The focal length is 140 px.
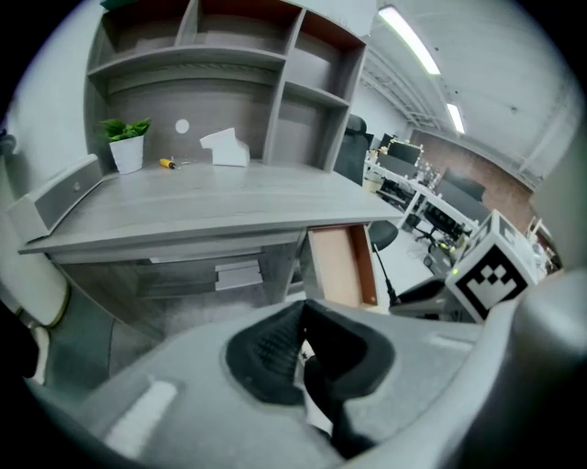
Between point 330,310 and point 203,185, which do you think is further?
point 203,185

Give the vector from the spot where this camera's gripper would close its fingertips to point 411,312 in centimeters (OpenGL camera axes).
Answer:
(14.3, -5.4, -3.0)

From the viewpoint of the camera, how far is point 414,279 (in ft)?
3.876

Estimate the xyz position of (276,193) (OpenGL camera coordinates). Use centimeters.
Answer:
(-4.2, 7.5, -25.8)

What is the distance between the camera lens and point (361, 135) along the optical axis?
36.00 inches

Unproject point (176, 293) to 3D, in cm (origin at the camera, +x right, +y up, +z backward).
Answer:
(-49.8, -24.8, -43.2)

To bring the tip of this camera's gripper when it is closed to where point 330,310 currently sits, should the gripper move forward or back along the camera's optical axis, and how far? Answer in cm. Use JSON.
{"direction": "back", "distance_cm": 2.2}

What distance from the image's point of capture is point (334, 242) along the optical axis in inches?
15.12

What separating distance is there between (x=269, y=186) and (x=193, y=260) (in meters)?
0.539

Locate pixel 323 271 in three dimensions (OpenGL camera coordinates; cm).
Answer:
(6.3, -9.8, -34.2)

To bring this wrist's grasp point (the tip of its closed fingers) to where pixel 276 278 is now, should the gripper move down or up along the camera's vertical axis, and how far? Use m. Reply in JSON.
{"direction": "down", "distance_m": 0.118}

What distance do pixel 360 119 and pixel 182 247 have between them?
1.295m

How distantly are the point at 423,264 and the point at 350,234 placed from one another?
5.991 feet

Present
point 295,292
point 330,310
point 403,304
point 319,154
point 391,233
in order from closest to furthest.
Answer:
point 330,310
point 403,304
point 295,292
point 319,154
point 391,233

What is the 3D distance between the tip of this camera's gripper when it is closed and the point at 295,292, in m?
0.424

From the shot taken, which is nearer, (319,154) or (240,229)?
(240,229)

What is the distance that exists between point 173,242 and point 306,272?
10.37 inches

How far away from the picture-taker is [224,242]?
0.210m

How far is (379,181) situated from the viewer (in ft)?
8.569

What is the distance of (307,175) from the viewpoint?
0.421m

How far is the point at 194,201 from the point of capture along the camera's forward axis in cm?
18.3

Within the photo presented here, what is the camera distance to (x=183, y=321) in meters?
0.548

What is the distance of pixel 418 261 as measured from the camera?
1.458 meters

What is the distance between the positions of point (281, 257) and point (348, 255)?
0.204 m

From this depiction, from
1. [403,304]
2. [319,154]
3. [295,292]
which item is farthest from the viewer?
[319,154]

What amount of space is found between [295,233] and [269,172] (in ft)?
0.675

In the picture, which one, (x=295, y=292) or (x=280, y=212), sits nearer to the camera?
(x=280, y=212)
